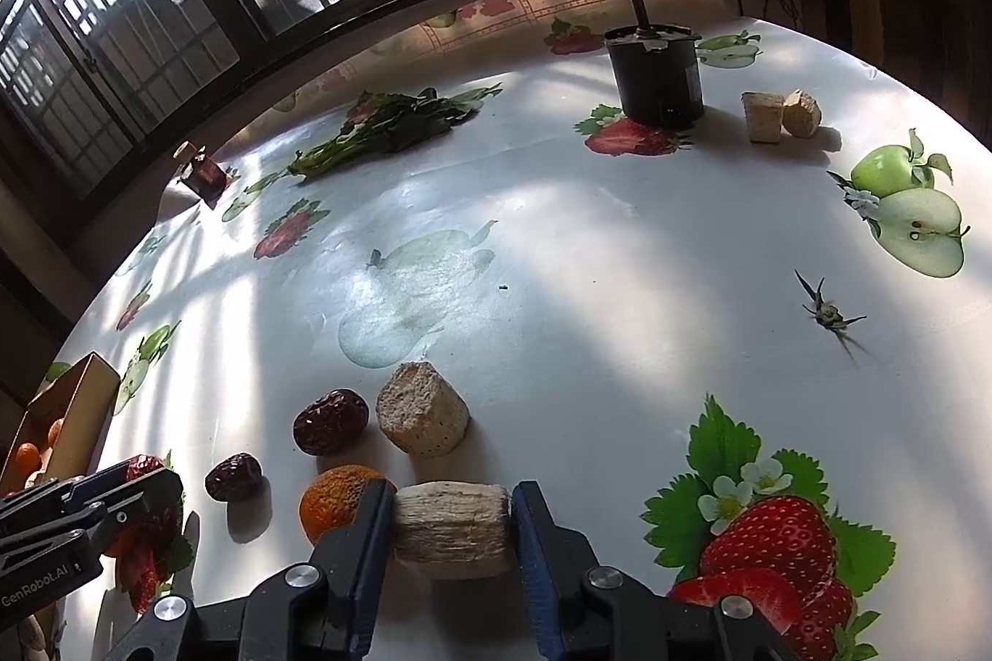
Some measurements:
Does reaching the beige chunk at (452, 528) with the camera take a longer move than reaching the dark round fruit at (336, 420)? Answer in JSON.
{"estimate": "no"}

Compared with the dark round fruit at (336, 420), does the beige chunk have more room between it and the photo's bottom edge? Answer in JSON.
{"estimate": "no"}

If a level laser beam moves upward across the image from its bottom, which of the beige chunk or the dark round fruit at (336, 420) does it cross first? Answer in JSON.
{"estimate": "the beige chunk"}

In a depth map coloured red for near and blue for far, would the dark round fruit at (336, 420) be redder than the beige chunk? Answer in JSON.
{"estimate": "no"}

